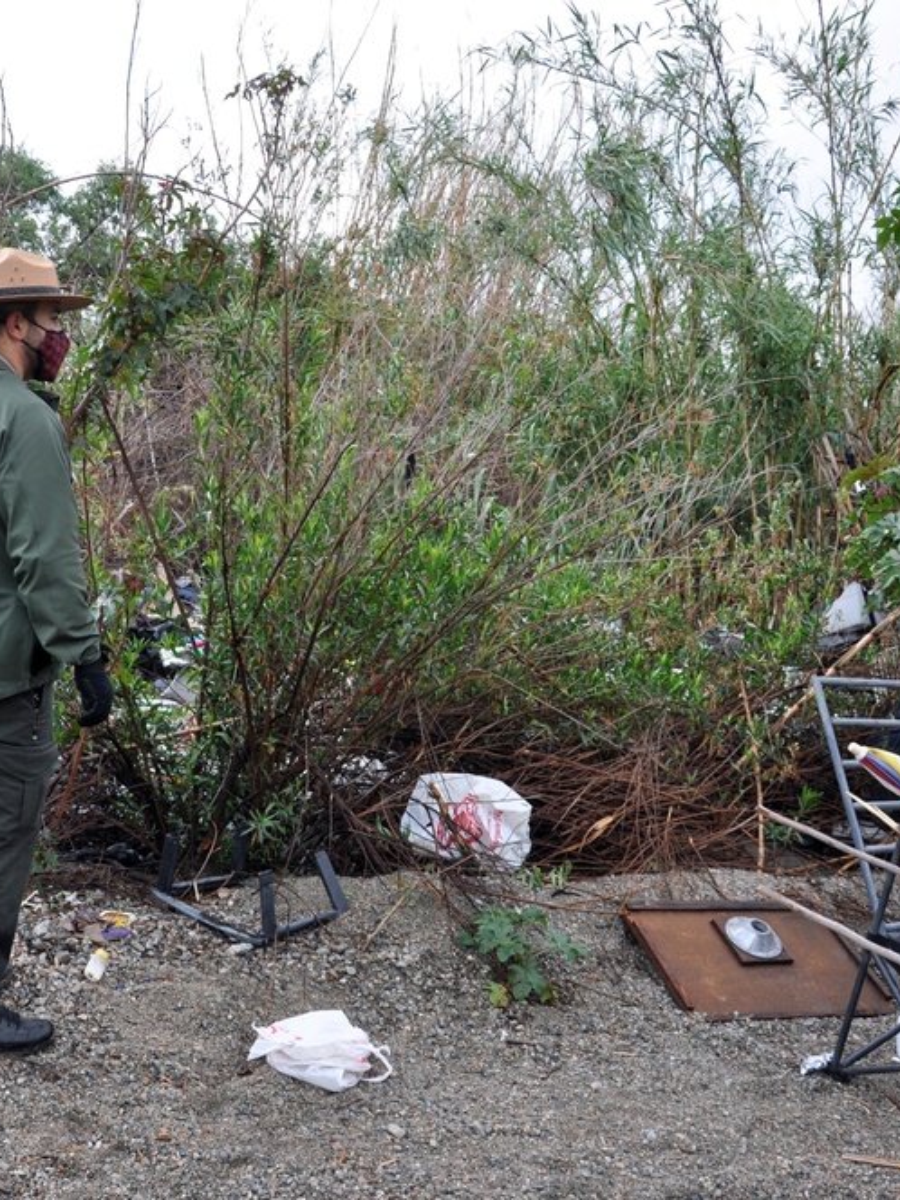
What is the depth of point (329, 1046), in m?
3.611
